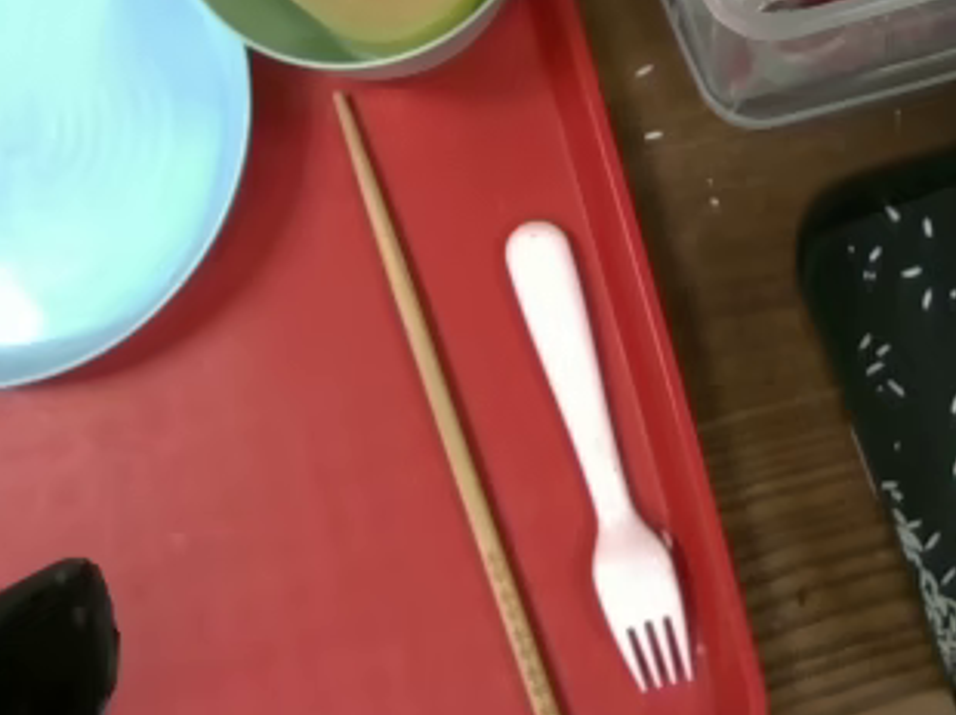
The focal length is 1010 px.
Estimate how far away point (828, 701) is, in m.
0.324
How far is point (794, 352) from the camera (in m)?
0.341
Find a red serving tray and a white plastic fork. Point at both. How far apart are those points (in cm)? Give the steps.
Red serving tray: at (232, 593), depth ≈ 33.3 cm
White plastic fork: at (593, 436), depth ≈ 32.9 cm
Gap across the image ≈ 13.2 cm
Depth gap = 33.3 - 32.9 = 0.4 cm
Straight-line distance = sqrt(gap across the image^2 + depth gap^2) = sqrt(13.2^2 + 0.4^2) = 13.2 cm
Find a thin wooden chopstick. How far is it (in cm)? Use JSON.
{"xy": [448, 436], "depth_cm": 33.4}
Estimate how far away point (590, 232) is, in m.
0.347
